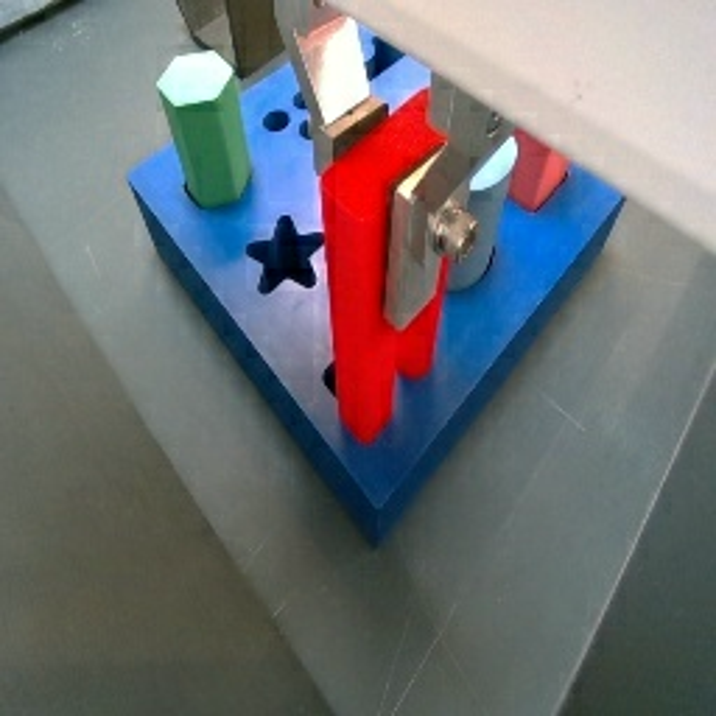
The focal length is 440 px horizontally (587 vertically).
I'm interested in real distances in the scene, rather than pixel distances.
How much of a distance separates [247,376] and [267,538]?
0.08 m

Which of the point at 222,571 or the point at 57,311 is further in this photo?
the point at 57,311

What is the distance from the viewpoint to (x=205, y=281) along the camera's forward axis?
9.45 inches

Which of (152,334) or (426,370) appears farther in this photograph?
(152,334)

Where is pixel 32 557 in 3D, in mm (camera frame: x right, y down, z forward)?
(-118, 55, 161)

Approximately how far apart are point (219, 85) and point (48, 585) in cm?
19.0

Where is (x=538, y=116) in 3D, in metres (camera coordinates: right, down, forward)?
(0.030, -0.029, 0.069)

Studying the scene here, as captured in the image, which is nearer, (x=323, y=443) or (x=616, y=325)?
(x=323, y=443)

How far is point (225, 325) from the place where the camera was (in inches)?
9.90

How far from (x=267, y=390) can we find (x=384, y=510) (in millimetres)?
88

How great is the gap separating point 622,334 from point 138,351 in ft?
1.02

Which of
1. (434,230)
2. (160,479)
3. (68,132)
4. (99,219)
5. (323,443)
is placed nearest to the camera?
(434,230)

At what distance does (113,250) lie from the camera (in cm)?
32.0

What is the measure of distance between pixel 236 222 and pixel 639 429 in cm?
25.2

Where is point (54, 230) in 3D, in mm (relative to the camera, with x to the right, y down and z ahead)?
(-225, -75, 331)

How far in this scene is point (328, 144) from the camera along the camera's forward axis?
12.6cm

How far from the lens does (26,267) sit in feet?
0.95

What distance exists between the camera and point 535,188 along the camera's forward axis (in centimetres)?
24.7

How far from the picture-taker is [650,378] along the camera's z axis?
0.26m

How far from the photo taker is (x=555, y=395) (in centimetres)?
26.1

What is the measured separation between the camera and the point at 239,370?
274 mm

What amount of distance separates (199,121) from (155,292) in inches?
4.26

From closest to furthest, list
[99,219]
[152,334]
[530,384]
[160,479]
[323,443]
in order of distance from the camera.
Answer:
[323,443]
[160,479]
[530,384]
[152,334]
[99,219]
